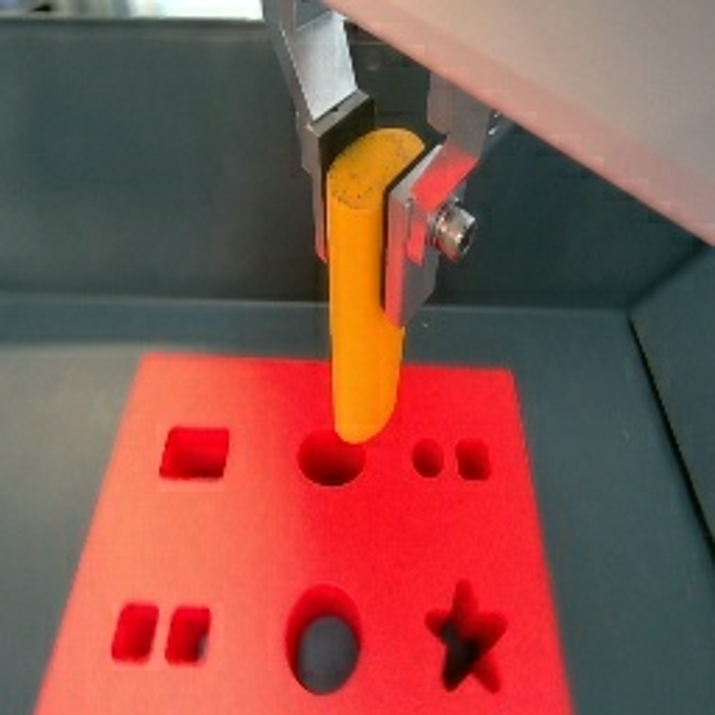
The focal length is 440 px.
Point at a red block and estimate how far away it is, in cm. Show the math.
Location: (233, 518)
Edges: (90, 534), (537, 534)
Span in pixels = 537 − 90 = 447 px
Actual span ≈ 22.5 cm
Depth = focal length × actual span ÷ span in pixels = 440 × 22.5 ÷ 447 = 22.1 cm
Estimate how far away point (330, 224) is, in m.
0.132
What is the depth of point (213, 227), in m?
0.322
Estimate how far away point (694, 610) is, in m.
0.252
